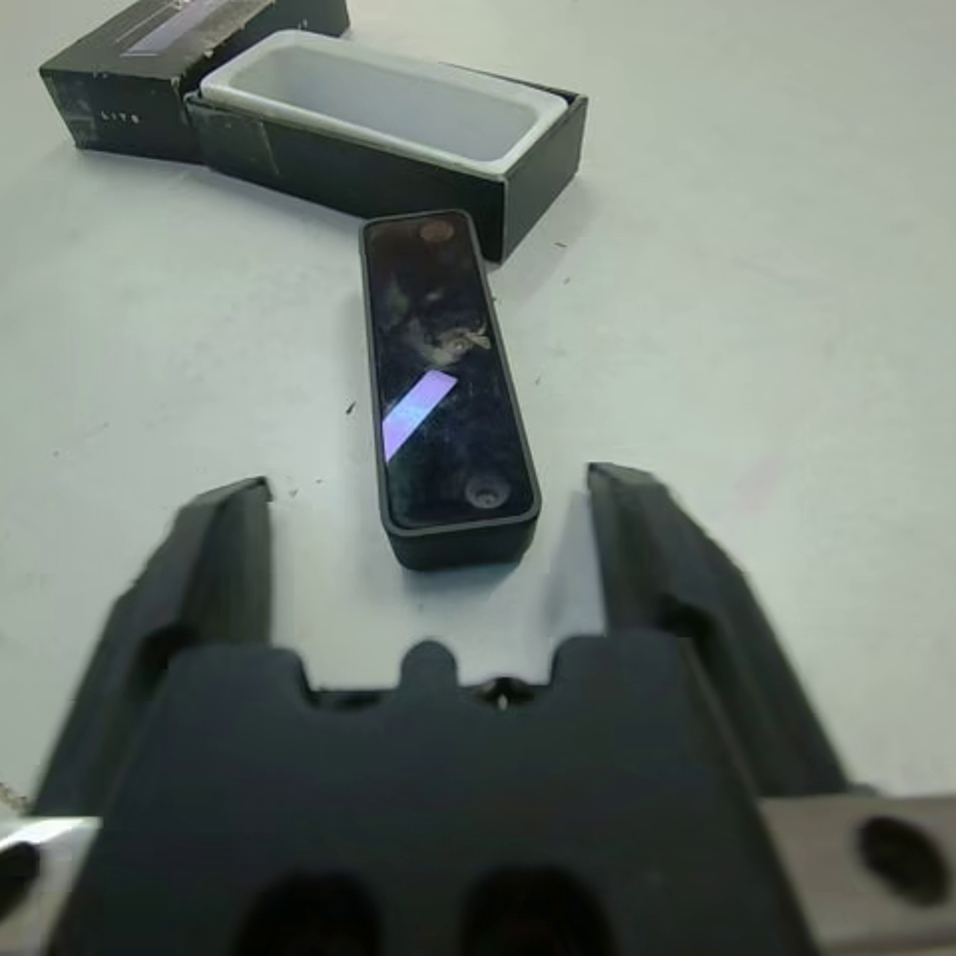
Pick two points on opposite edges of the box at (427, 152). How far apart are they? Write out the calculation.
Real size ≈ 11.1 cm
Endpoints: (187, 99), (566, 183)
Size in pixels = √((566 - 187)² + (183 - 99)²) = 388 px
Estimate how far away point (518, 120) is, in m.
0.16
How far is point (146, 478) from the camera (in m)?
0.12
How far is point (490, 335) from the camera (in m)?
0.12
